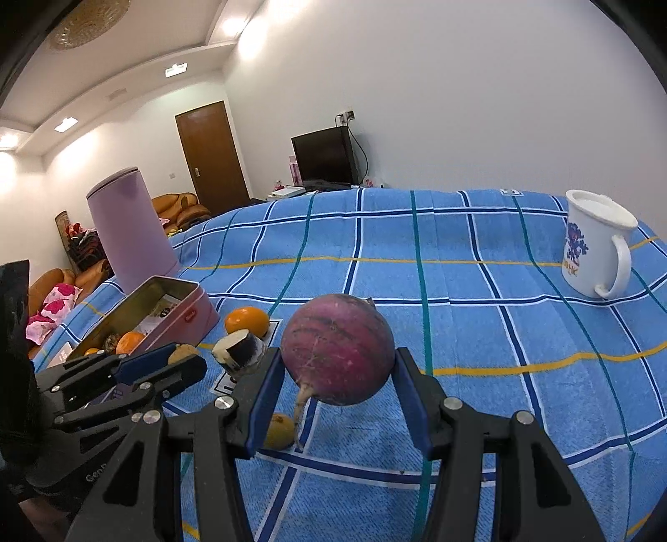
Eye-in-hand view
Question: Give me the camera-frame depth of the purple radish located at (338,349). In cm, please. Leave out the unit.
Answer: 9.4

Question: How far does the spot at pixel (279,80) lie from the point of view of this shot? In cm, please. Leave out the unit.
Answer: 193.5

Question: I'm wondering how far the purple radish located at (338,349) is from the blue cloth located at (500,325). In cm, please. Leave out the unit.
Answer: 16.5

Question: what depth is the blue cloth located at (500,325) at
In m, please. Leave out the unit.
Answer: 0.183

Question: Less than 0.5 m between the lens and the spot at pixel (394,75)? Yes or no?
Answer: No.

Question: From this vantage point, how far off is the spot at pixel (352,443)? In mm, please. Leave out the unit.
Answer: 135

